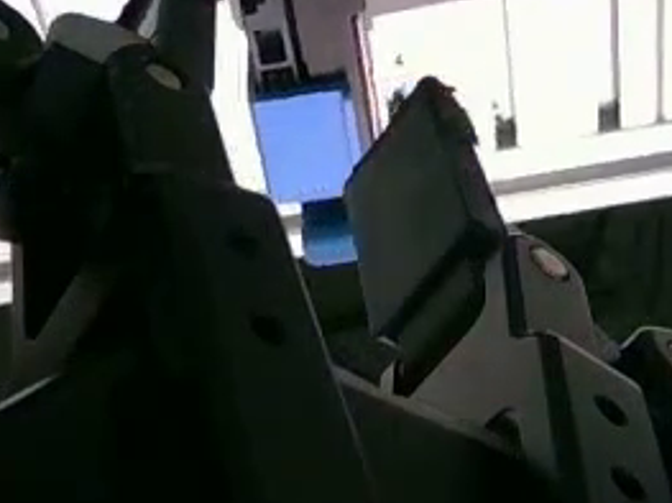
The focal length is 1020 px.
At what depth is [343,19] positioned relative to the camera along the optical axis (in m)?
0.194

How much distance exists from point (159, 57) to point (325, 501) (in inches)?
2.44

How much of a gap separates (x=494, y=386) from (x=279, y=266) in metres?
0.030

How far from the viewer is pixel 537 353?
0.350 feet

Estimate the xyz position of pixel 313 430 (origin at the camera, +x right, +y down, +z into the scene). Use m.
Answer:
(-0.002, 0.013, 0.078)

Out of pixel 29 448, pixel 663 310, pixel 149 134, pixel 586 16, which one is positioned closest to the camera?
pixel 29 448

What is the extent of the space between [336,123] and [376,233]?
0.193 ft

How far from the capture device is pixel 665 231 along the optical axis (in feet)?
4.952

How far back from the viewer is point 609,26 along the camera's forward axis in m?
0.375

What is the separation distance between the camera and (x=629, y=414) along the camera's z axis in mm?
102

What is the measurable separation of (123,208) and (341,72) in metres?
0.110

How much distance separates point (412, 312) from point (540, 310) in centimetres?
2.2

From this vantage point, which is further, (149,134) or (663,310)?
(663,310)

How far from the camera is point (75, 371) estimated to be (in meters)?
0.083

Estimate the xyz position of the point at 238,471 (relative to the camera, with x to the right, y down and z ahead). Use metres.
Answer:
(-0.007, 0.015, 0.071)

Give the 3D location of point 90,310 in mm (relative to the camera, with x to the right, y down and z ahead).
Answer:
(-24, 6, 97)

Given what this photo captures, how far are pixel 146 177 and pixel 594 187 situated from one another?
0.344 meters

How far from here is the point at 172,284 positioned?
0.086 m

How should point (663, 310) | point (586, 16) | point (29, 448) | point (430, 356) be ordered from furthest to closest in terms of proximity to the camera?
point (663, 310), point (586, 16), point (430, 356), point (29, 448)

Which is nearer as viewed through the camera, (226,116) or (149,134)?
(149,134)

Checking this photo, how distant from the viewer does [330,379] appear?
84mm

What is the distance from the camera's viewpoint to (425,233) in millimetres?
139

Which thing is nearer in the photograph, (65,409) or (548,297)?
(65,409)
